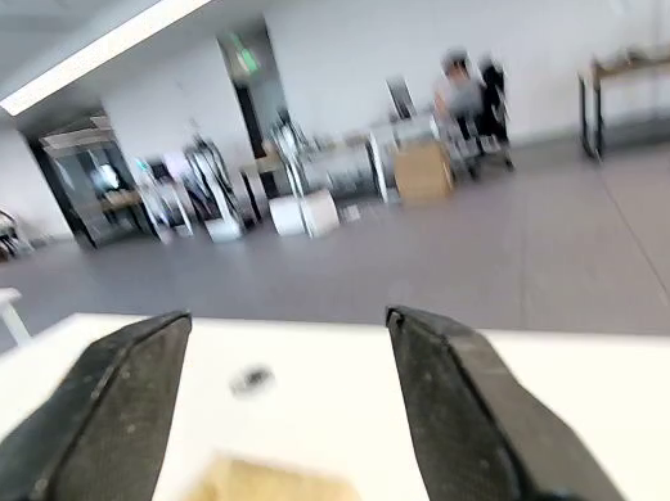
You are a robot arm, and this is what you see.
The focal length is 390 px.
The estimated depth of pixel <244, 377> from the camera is 45.2 cm.
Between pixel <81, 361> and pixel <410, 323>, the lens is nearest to pixel <81, 361>.
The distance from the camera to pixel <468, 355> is 6.8 cm.
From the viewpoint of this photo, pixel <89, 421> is 5.5 cm away.
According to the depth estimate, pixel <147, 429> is 6.9 cm from the camera.
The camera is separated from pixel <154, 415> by 7.2 cm.
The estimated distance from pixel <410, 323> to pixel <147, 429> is 5.7 cm.
